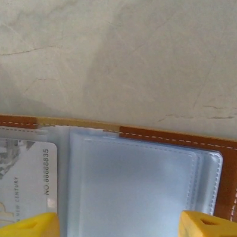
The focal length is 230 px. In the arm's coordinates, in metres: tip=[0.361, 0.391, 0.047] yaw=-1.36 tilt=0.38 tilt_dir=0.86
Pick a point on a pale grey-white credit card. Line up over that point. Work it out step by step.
Pale grey-white credit card: at (4, 168)
Going straight down, the gripper lands at: (127, 202)
Gap right in the image ≈ -0.062 m
Gap up in the image ≈ 0.014 m
Image right, in the arm's axes = (cos(yaw), sin(yaw)) = (cos(-1.36), sin(-1.36)) = (0.209, -0.978)
Image up, in the arm's axes = (-sin(yaw), cos(yaw)) = (0.978, 0.209)
Move = gap right × image right + gap up × image up = -0.062 × (0.209, -0.978) + 0.014 × (0.978, 0.209) = (0.001, 0.064) m
Target = tip + move = (0.361, 0.391) + (0.001, 0.064) = (0.362, 0.455) m
Distance to move = √(0.001² + 0.064²) = 0.064 m
Lined up before moving (within 0.02 m)? 0.064 ≥ 0.02, so no
